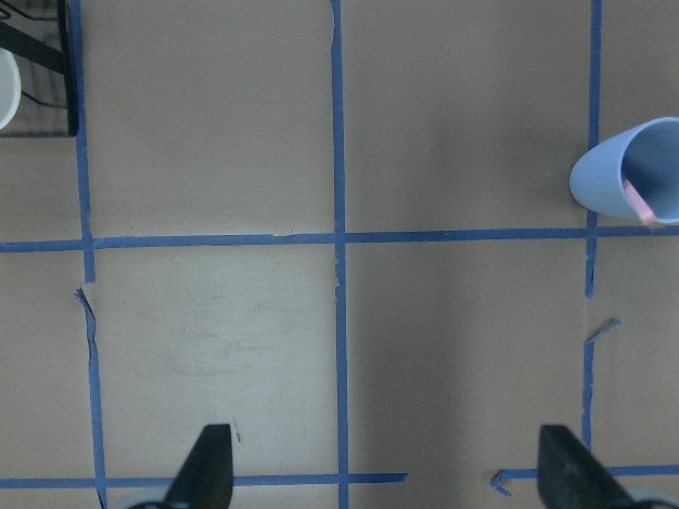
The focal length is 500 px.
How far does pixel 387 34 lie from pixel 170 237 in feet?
0.916

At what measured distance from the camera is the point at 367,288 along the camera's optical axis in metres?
0.484

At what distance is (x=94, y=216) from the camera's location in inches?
18.87

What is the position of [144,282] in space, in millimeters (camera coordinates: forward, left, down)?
(484, 187, 27)

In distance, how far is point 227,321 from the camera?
486 millimetres

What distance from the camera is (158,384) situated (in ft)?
1.609

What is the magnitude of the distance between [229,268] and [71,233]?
0.505 ft

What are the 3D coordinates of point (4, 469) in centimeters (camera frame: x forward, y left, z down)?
(49.6, 33.1, 21.3)

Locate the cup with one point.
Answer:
(636, 182)

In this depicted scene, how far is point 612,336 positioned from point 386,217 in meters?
0.249

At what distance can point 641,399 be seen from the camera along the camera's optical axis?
1.611 feet

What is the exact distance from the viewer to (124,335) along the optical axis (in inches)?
19.18

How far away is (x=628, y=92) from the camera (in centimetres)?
47.1

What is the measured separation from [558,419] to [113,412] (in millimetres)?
436

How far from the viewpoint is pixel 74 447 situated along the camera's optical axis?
49.5 cm
